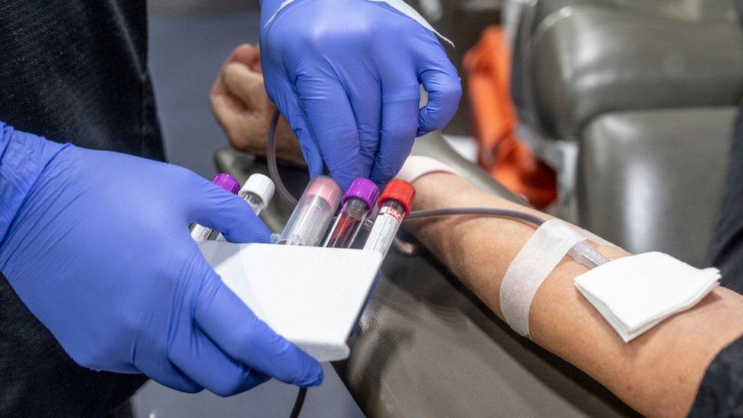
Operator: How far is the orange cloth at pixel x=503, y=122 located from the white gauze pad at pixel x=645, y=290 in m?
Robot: About 0.648 meters apart.
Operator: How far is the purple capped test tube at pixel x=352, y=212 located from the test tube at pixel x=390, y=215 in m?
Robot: About 0.023 meters apart.
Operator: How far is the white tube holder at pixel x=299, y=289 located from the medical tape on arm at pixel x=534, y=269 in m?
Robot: About 0.137 meters apart.
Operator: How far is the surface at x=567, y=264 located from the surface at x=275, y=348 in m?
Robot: About 0.171 meters apart.
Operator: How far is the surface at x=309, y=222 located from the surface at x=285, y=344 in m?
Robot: About 0.086 meters apart.
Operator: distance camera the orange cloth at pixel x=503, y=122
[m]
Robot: I'd say 1.086 meters.
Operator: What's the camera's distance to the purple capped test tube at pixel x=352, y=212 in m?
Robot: It's about 0.509 meters away.
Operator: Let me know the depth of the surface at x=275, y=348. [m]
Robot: Roughly 0.445 meters from the viewpoint.
